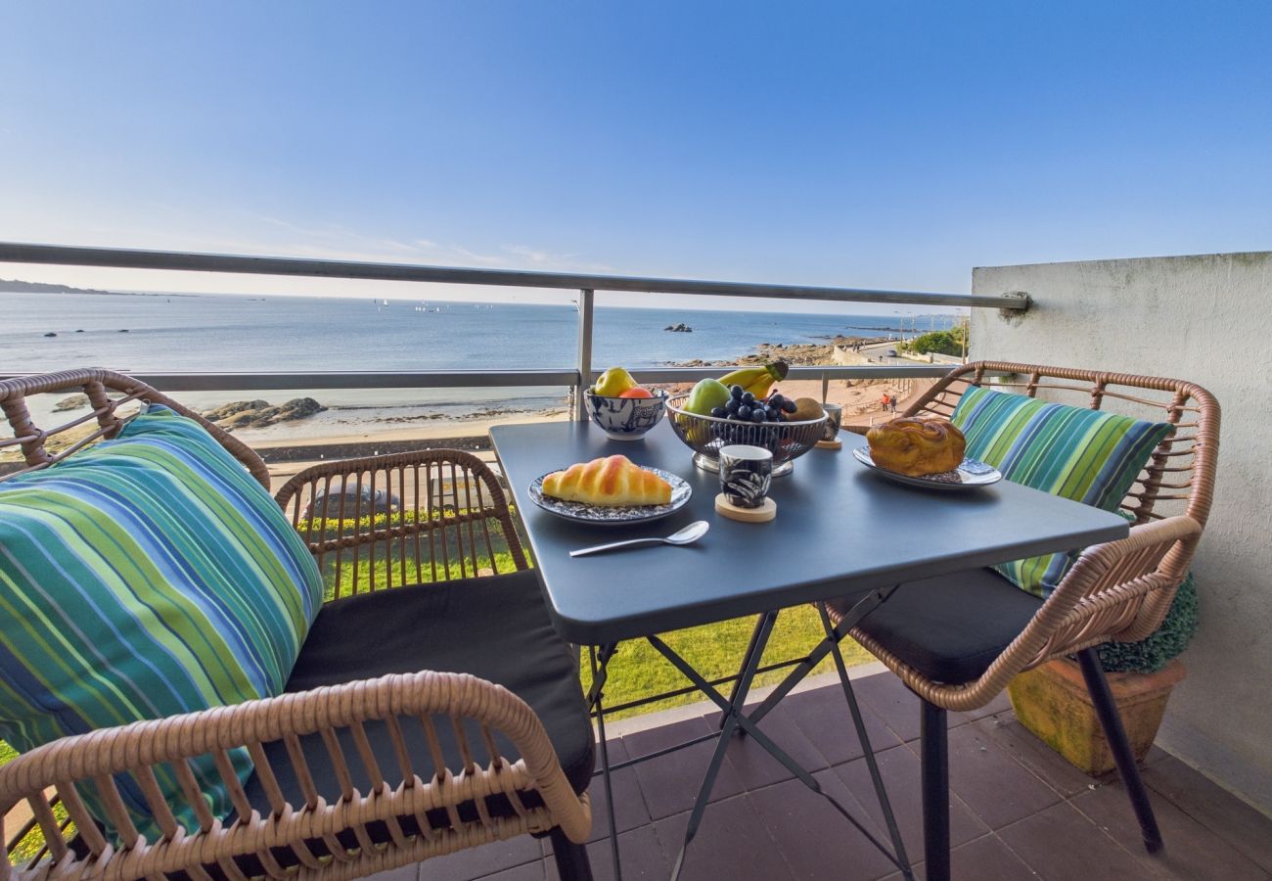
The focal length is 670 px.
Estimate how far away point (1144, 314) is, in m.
1.517
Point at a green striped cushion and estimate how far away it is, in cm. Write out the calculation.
Location: (1055, 460)
Opposite edges: (958, 403), (1123, 495)
Size in the image = √((1123 - 958)² + (495 - 403)²) = 189 px
True size ≈ 33.8 cm
Distance from the camera = focal length · true size / size in the image = 670 · 33.8 / 189 = 119.8 cm
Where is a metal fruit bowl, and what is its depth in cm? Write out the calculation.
Location: (742, 433)
Opposite edges: (672, 428), (819, 440)
Size in the image = √((819 - 672)² + (440 - 428)²) = 147 px
True size ≈ 21.7 cm
Distance from the camera = focal length · true size / size in the image = 670 · 21.7 / 147 = 98.9 cm
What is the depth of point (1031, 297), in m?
1.802
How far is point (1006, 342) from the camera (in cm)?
188.7
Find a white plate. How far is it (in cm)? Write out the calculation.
Location: (611, 511)
Opposite edges: (530, 500), (688, 499)
Size in the image = √((688 - 530)² + (500 - 499)²) = 158 px
True size ≈ 19.2 cm
Distance from the camera = focal length · true size / size in the image = 670 · 19.2 / 158 = 81.4 cm
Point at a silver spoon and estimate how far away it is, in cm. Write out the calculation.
Location: (668, 540)
Opposite edges: (570, 554), (710, 528)
Size in the image = √((710 - 570)² + (554 - 528)²) = 142 px
True size ≈ 16.3 cm
Distance from the camera = focal length · true size / size in the image = 670 · 16.3 / 142 = 76.9 cm
